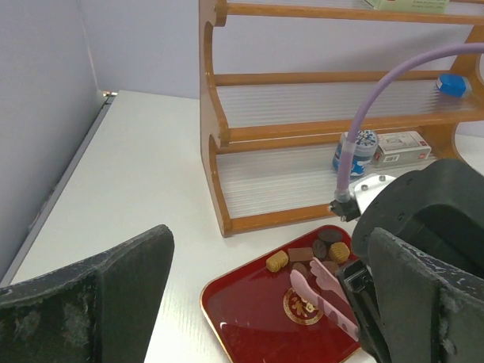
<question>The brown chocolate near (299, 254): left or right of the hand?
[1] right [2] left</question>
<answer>[1] right</answer>
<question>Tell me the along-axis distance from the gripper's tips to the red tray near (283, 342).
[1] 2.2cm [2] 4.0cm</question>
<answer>[2] 4.0cm</answer>
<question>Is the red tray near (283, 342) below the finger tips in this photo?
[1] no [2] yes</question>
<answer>[2] yes</answer>
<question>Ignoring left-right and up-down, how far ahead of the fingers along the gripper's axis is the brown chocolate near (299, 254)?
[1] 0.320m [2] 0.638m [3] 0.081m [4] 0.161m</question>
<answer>[4] 0.161m</answer>
